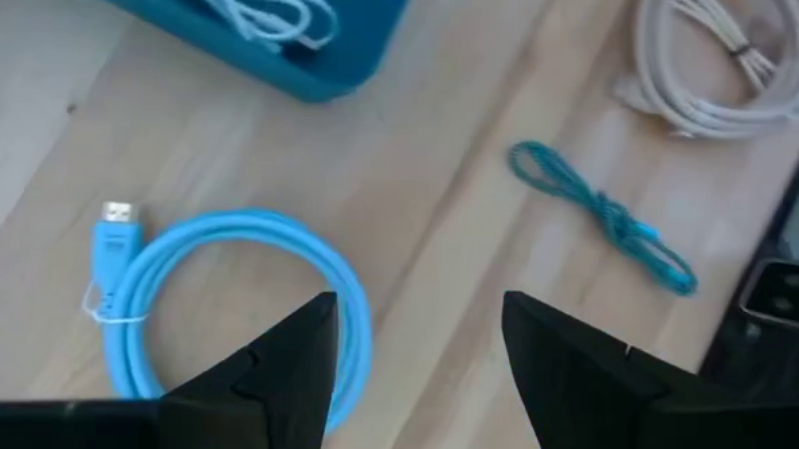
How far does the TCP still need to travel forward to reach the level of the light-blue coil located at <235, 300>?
about 11.0 cm
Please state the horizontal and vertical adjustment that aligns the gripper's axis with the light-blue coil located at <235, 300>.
left by 8.7 cm; down by 6.0 cm
